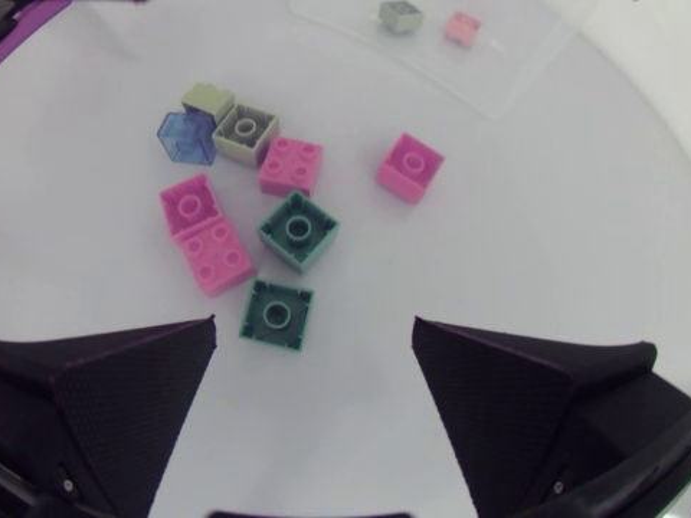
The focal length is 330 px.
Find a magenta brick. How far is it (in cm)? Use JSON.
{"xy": [406, 171], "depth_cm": 19.0}
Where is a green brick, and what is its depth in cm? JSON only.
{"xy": [275, 321], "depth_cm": 16.1}
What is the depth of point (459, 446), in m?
0.068
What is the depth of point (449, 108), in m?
0.232
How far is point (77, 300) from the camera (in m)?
0.172
